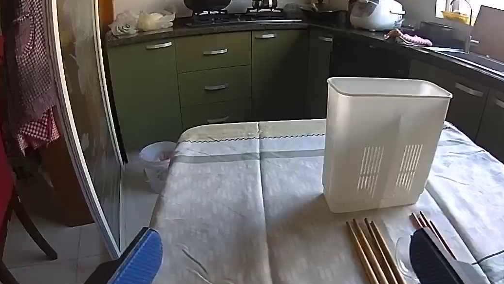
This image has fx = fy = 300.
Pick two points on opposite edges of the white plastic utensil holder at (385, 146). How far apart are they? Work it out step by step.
Physical span ≈ 16.5 cm
Edges: (382, 208), (390, 78)
Apparent span = √((390 - 382)² + (208 - 78)²) = 130 px
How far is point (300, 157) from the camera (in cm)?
48.8
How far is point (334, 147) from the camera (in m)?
0.327
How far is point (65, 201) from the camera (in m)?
1.147
